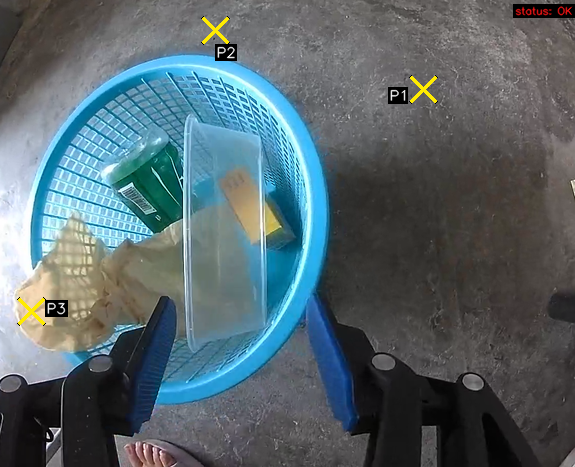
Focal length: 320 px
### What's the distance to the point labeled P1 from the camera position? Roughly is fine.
15 inches

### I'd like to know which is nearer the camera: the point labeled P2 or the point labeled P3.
the point labeled P3

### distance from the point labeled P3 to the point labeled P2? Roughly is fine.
20 inches

